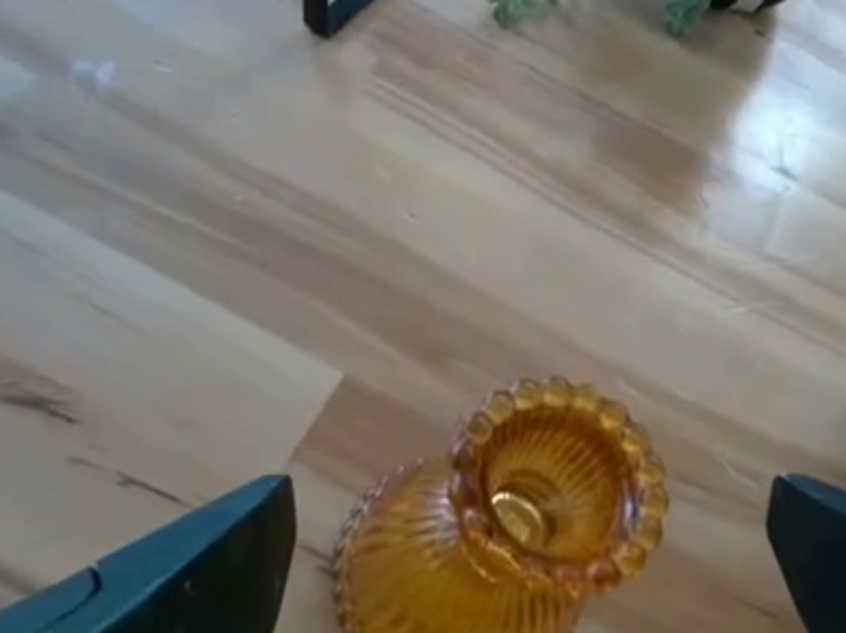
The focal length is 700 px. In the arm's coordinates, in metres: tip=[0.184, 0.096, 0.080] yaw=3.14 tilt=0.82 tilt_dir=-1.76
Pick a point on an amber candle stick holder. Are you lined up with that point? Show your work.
Amber candle stick holder: at (565, 534)
Going straight down, the gripper lands at: (519, 526)
Gap right in the picture ≈ 0.008 m
Gap up in the picture ≈ -0.001 m
Picture right, in the arm's axes = (cos(yaw), sin(yaw)) = (cos(3.14), sin(3.14)) = (-1.000, 0.002)
Picture up, in the arm's axes = (-sin(yaw), cos(yaw)) = (-0.002, -1.000)
Move = gap right × picture right + gap up × picture up = 0.008 × (-1.000, 0.002) + (-0.001) × (-0.002, -1.000) = (-0.008, 0.001) m
Goal = tip + move = (0.184, 0.096) + (-0.008, 0.001) = (0.176, 0.097) m
Distance to move = √((-0.008)² + 0.001²) = 0.008 m
Lined up (within 0.02 m)? 0.008 < 0.02, so yes
